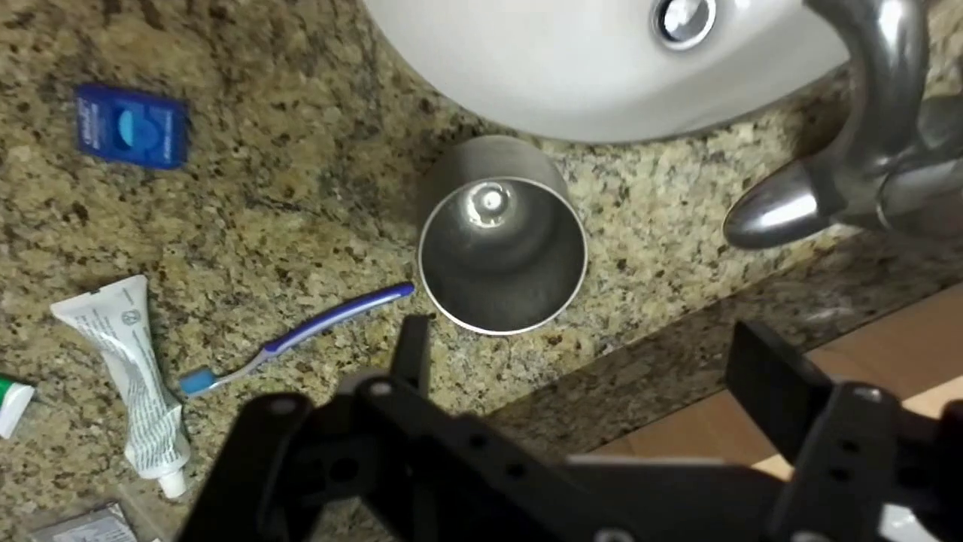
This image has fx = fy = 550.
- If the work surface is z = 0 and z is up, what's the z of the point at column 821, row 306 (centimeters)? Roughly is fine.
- 5 centimeters.
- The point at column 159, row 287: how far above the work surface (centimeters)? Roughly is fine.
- 0 centimeters.
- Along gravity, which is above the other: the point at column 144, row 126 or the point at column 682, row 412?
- The point at column 682, row 412.
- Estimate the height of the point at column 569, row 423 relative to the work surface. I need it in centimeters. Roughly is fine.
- 5 centimeters.
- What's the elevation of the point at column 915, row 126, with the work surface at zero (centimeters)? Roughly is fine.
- 7 centimeters.
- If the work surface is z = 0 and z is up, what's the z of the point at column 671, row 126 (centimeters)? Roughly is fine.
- 0 centimeters.
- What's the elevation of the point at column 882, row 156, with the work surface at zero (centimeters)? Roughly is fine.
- 6 centimeters.
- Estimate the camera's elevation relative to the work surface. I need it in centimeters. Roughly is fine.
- 34 centimeters.
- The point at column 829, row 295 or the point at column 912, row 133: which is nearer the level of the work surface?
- The point at column 829, row 295.
